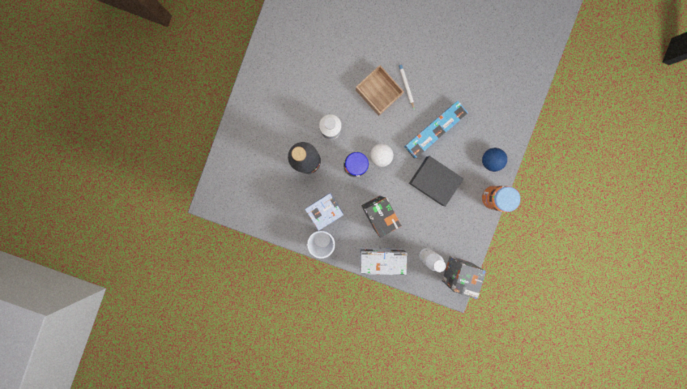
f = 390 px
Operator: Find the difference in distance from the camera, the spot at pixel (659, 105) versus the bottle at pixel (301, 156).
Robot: roughly 0.934 m
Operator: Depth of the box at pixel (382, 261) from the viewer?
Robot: roughly 1.102 m
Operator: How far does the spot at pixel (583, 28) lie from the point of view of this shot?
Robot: roughly 1.780 m
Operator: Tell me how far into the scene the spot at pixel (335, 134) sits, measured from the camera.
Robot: roughly 1.081 m
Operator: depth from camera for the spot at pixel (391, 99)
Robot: roughly 1.162 m
